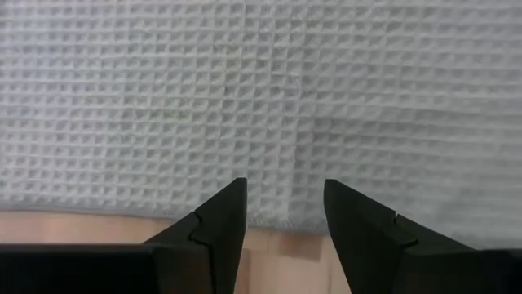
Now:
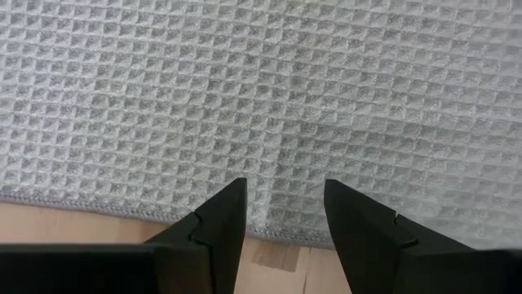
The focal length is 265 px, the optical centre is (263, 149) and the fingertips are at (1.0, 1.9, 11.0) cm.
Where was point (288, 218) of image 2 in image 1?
[309, 209]
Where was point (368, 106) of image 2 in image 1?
[377, 97]
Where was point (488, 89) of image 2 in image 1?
[498, 69]
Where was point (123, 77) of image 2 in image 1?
[147, 91]
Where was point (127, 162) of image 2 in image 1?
[157, 169]
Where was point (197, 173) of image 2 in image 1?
[221, 174]
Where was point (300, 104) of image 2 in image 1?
[312, 101]
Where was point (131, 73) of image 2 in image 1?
[154, 87]
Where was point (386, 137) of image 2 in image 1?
[397, 125]
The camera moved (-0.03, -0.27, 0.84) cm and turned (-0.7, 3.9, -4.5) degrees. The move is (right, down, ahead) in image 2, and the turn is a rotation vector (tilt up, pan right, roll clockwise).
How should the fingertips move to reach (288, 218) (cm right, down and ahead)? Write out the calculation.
Same point in image 1: (309, 209)
Lens distortion: small
Without the rotation = (309, 209) rotated by (0.7, -3.9, 4.5) degrees = (286, 208)
Shift in y = 208 − 218 = -10 px
Pixels from centre = 208 − 149 = 59 px
Depth = (focal length × move down − pixels from centre × move ahead) / shift = (265 × (-0.27) − 59 × 0.84) / (-10) = (-71.55 − 49.56) / (-10) = -121.11 / (-10) = 12.1 cm
Right of the camera = (x − centre x) × depth / focal length = (288 − 263) × 12.1 / 265 = 1.1 cm
Down from the camera = (y − centre y) × depth / focal length = (218 − 149) × 12.1 / 265 = 3.2 cm
From the fingertips = (right, down, depth) − fingertips = (1.1, 3.2, 12.1) − (1.0, 1.9, 11.0) = (0.1, 1.3, 1.1) cm
Would closing now pinch that exact spot? maybe
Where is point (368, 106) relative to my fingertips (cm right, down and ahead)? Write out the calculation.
Same point in image 1: (377, 97)
Lens distortion: small
Without the rotation = (377, 97) rotated by (0.7, -3.9, 4.5) degrees = (360, 103)
Shift in x = 360 − 368 = -8 px, too small to triangulate
Depth by eye ≈ 12.8 cm
Right of the camera = (x − centre x) × depth / focal length = (368 − 263) × 12.8 / 265 = 5.1 cm
Down from the camera = (y − centre y) × depth / focal length = (106 − 149) × 12.8 / 265 = -2.1 cm
From the fingertips = (right, down, depth) − fingertips = (5.1, -2.1, 12.8) − (1.0, 1.9, 11.0) = (4.1, -4.0, 1.8) cm
Would closing now pinch that exact spot? no
